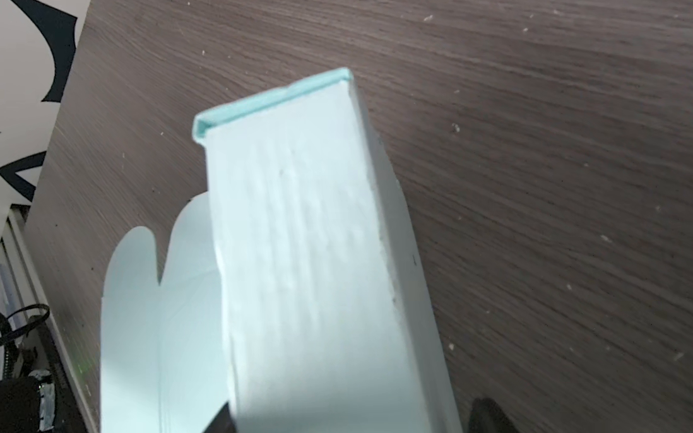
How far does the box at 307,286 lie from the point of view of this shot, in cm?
8.8
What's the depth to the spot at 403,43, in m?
0.197
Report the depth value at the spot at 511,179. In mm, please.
160
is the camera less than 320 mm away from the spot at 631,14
Yes.
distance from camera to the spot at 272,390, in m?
0.086
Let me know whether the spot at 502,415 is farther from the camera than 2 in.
Yes.
